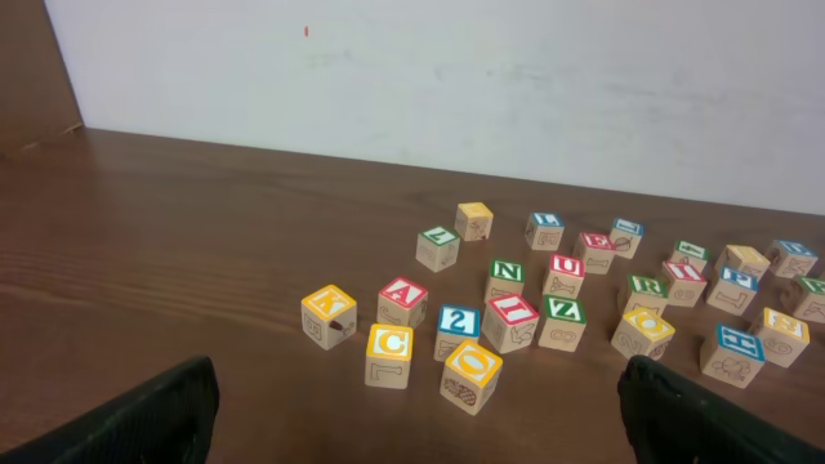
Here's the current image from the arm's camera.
<question>If the wooden cube near (x=511, y=316) were moved to the other side of the wooden block near (x=731, y=353), which way would it travel in the picture, right or left?</question>
<answer>right</answer>
<question>If I nudge the wooden cube near (x=511, y=316) horizontally to increase its separation from the gripper, does it move left or right?</question>
<answer>right</answer>
<question>Coming at the wooden block near (x=731, y=353) from the side opposite the gripper: is that from the right or left in the image?</question>
<answer>right</answer>
